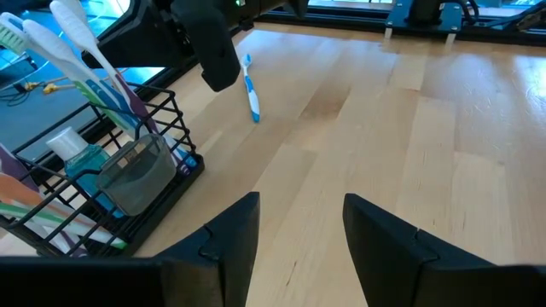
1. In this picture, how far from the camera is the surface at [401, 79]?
42.3 cm
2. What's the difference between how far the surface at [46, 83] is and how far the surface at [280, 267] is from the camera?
229.7 cm
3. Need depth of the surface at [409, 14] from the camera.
51.8 cm
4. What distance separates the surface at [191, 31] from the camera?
17.6 cm
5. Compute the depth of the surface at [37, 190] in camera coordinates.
20.4 cm
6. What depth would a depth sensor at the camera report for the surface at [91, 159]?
23.5 cm
